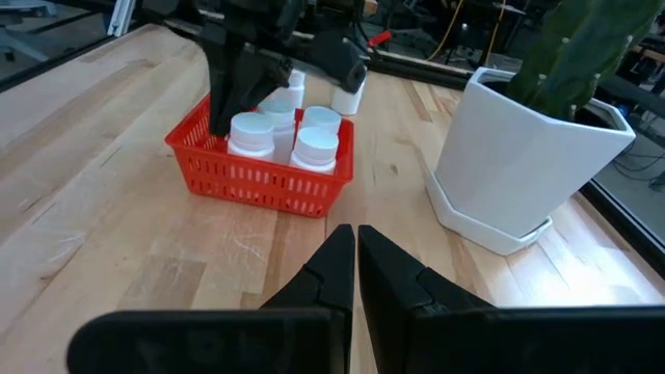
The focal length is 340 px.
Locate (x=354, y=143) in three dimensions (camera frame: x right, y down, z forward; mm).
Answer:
(32, -56, 445)

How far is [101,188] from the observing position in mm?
288

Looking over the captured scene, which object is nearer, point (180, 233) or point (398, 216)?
point (180, 233)

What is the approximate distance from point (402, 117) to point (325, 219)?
0.963 ft

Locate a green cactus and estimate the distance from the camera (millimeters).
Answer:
[578,52], 252 millimeters

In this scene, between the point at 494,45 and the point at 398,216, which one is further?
the point at 494,45

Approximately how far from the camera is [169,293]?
0.743 ft

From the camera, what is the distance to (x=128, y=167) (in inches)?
12.44

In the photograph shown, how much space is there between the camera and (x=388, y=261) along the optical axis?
7.9 cm

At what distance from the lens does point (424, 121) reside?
553 millimetres

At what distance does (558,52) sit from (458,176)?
0.418 ft

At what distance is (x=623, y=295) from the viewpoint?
32.0 centimetres

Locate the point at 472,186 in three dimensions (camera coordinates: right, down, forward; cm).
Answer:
(13.1, 0.0, 31.1)

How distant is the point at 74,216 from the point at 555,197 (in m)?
0.388

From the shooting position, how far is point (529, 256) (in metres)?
0.337

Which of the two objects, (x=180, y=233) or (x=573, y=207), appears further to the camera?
(x=573, y=207)

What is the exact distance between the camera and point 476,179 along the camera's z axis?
0.306m

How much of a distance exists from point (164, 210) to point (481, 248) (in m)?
0.295
